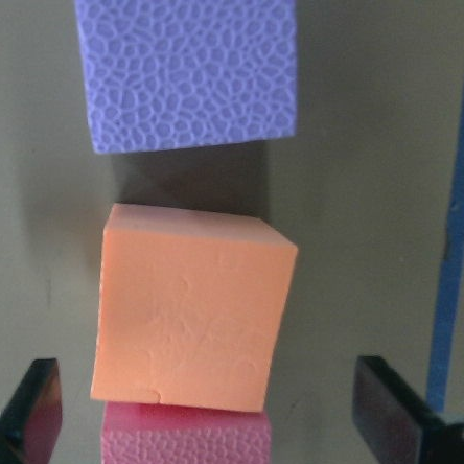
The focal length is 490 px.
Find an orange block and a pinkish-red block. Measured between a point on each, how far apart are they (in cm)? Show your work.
Orange block: pixel (196, 281), depth ~ 15.6 cm
Pinkish-red block: pixel (166, 454), depth ~ 17.3 cm
Offset across the image ~ 6.3 cm
Depth offset = 17.3 - 15.6 = 1.7 cm
Total distance = sqrt(offset across the image**2 + depth offset**2) = sqrt(6.3**2 + 1.7**2) = 6.5 cm
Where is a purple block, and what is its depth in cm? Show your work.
Position in the image: (182, 73)
Opposite edges: (85, 76), (295, 76)
Size in the image = 295 - 85 = 210 px
Actual size ~ 5.8 cm
Depth = focal length * actual size / size in the image = 490 * 5.8 / 210 = 13.5 cm
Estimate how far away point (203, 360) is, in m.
0.162
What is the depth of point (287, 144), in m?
0.201
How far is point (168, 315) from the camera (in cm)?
15.8
